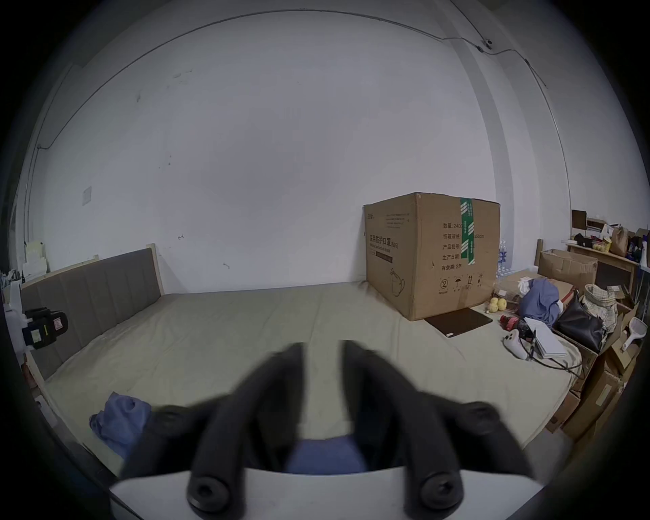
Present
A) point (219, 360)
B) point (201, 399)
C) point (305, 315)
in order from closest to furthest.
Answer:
point (201, 399) < point (219, 360) < point (305, 315)

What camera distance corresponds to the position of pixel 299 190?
1141 mm

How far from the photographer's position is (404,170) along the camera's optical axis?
118.5 cm

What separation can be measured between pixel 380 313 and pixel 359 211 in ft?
2.28

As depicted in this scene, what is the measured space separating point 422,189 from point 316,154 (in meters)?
0.79

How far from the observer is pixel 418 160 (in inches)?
46.39

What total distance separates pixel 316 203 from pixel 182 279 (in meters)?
1.09

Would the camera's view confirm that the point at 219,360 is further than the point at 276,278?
No

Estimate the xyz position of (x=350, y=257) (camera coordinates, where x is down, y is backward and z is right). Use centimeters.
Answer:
(-2.2, -126.4, 16.8)

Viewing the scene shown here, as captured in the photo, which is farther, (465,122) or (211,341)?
(465,122)

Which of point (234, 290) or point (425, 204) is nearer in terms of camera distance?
point (425, 204)

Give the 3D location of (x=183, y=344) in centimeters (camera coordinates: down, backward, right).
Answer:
(31.7, -55.0, -53.2)

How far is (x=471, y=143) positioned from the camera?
1.18m

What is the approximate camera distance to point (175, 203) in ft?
3.40

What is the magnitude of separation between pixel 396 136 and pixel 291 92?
808 mm

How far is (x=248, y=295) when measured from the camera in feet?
3.52

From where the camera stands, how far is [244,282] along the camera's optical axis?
3.939 feet

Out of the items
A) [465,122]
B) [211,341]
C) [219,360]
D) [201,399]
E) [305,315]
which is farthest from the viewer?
[465,122]

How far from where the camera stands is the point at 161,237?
1.06m

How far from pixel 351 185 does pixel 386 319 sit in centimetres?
84.6

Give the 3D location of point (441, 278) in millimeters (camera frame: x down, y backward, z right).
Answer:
(74, -683, 469)

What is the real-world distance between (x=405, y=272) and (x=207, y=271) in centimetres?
120.0

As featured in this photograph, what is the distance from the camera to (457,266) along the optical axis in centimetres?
68.1
